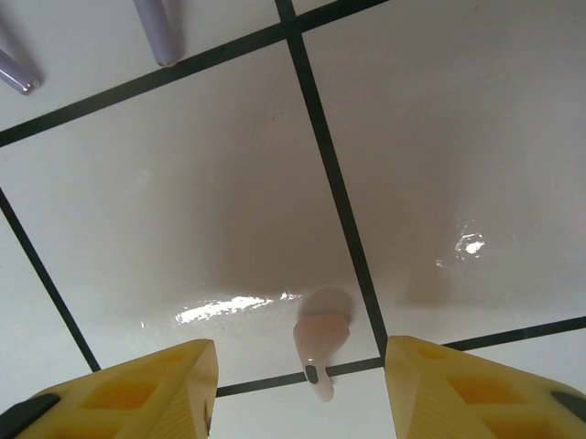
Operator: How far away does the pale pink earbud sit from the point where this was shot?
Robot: 110 mm.
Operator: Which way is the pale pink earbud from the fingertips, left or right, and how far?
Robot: Right: 6 mm.
